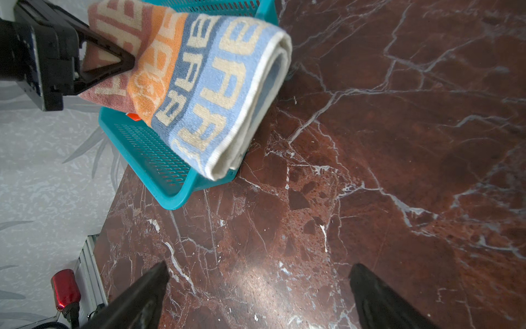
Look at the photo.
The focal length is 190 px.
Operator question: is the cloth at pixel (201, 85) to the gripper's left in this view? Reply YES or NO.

YES

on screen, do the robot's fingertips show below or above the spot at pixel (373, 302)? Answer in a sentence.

In the photo, the robot's fingertips are above the spot at pixel (373, 302).

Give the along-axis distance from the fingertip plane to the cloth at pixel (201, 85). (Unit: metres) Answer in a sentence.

The remaining forward travel before the fingers are even with the cloth at pixel (201, 85) is 0.157 metres.

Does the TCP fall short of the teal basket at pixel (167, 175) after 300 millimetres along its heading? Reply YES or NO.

NO

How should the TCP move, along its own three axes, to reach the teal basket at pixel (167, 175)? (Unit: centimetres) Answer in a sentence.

It's 11.7 centimetres to the left, 3.6 centimetres down and 15.7 centimetres forward in the gripper's frame.

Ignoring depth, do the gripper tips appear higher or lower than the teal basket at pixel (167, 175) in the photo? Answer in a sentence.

In the photo, the gripper tips appear lower than the teal basket at pixel (167, 175).

